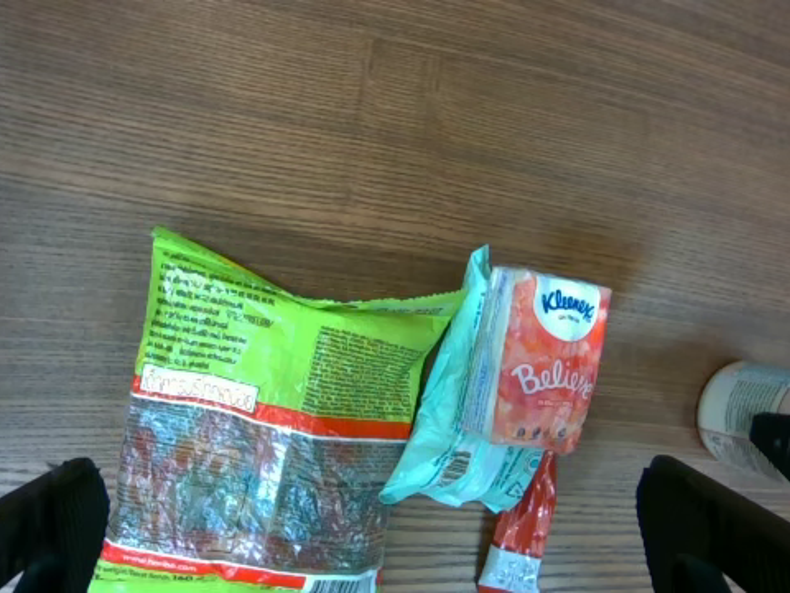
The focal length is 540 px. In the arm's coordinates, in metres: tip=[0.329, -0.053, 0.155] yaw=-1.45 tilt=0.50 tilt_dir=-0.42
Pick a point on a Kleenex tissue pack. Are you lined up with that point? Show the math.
Kleenex tissue pack: at (547, 363)
Spot straight below the gripper: (286, 364)
Gap right in the picture ≈ 0.101 m
Gap up in the picture ≈ 0.003 m
Picture right, in the arm's axes = (cos(yaw), sin(yaw)) = (cos(-1.45), sin(-1.45)) = (0.121, -0.993)
Picture up, in the arm's axes = (-sin(yaw), cos(yaw)) = (0.993, 0.121)
Move = gap right · picture right + gap up · picture up = 0.101 · (0.121, -0.993) + 0.003 · (0.993, 0.121) = (0.015, -0.100) m
Goal = tip + move = (0.329, -0.053) + (0.015, -0.100) = (0.344, -0.153) m
Distance to move = √(0.015² + (-0.100)²) = 0.101 m
Lined up (within 0.02 m)? 0.101 ≥ 0.02, so no
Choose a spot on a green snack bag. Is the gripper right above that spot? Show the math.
Green snack bag: at (260, 445)
Spot straight below the gripper: (286, 364)
Gap right in the picture ≈ -0.010 m
Gap up in the picture ≈ -0.036 m
Picture right, in the arm's axes = (cos(yaw), sin(yaw)) = (cos(-1.45), sin(-1.45)) = (0.121, -0.993)
Picture up, in the arm's axes = (-sin(yaw), cos(yaw)) = (0.993, 0.121)
Move = gap right · picture right + gap up · picture up = -0.010 · (0.121, -0.993) + (-0.036) · (0.993, 0.121) = (-0.037, 0.006) m
Goal = tip + move = (0.329, -0.053) + (-0.037, 0.006) = (0.292, -0.047) m
Distance to move = √((-0.037)² + 0.006²) = 0.037 m
Lined up (within 0.02 m)? 0.037 ≥ 0.02, so no
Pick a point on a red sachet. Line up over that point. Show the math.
Red sachet: at (522, 541)
Spot straight below the gripper: (286, 364)
Gap right in the picture ≈ 0.127 m
Gap up in the picture ≈ -0.102 m
Picture right, in the arm's axes = (cos(yaw), sin(yaw)) = (cos(-1.45), sin(-1.45)) = (0.121, -0.993)
Picture up, in the arm's axes = (-sin(yaw), cos(yaw)) = (0.993, 0.121)
Move = gap right · picture right + gap up · picture up = 0.127 · (0.121, -0.993) + (-0.102) · (0.993, 0.121) = (-0.086, -0.138) m
Goal = tip + move = (0.329, -0.053) + (-0.086, -0.138) = (0.243, -0.191) m
Distance to move = √((-0.086)² + (-0.138)²) = 0.163 m
Lined up before the move (within 0.02 m)? 0.163 ≥ 0.02, so no
